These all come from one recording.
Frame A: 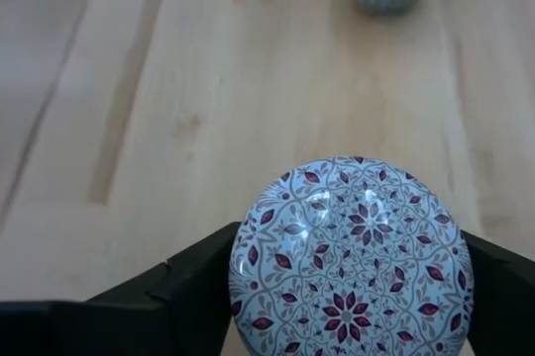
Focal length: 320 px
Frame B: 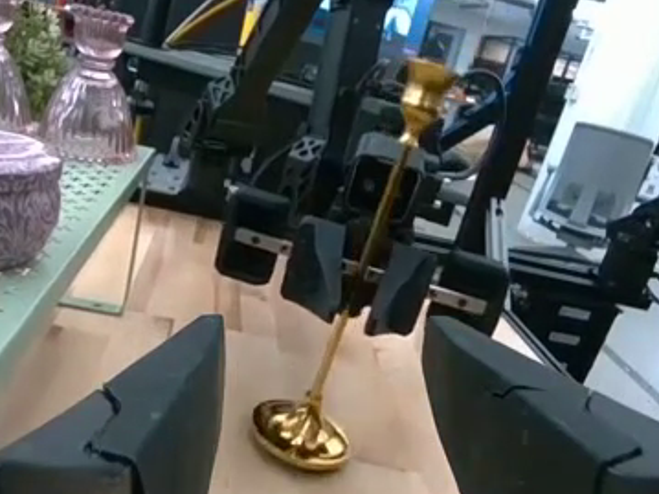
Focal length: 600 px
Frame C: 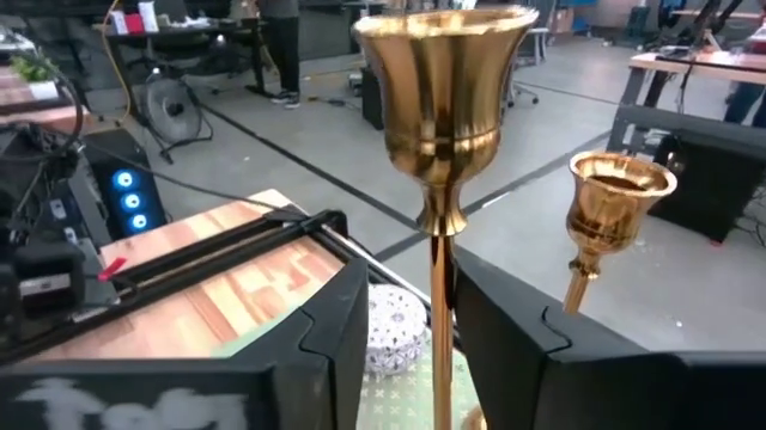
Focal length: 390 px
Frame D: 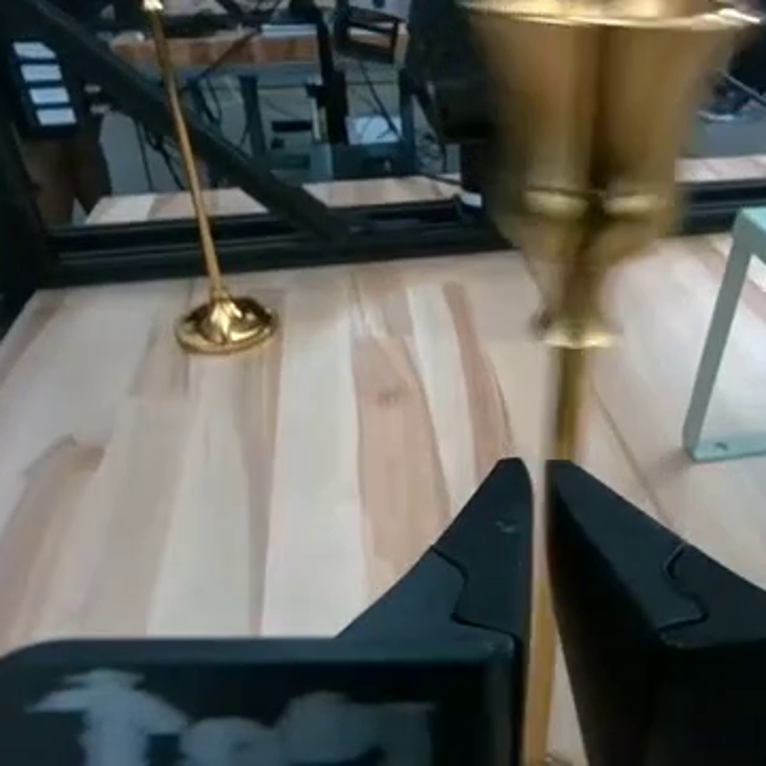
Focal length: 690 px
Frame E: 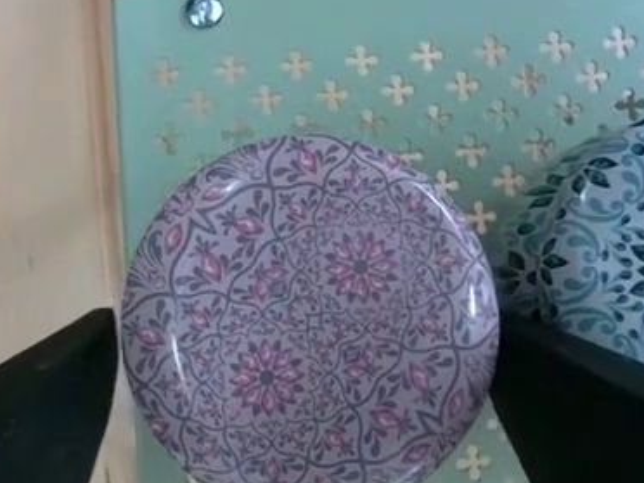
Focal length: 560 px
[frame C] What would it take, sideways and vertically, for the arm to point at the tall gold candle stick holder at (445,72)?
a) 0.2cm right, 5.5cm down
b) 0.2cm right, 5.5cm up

b) 0.2cm right, 5.5cm up

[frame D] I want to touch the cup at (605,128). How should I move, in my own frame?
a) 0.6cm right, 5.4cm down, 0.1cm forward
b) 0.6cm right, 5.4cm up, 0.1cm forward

b) 0.6cm right, 5.4cm up, 0.1cm forward

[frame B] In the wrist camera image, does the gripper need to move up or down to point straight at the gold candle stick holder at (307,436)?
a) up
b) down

b) down

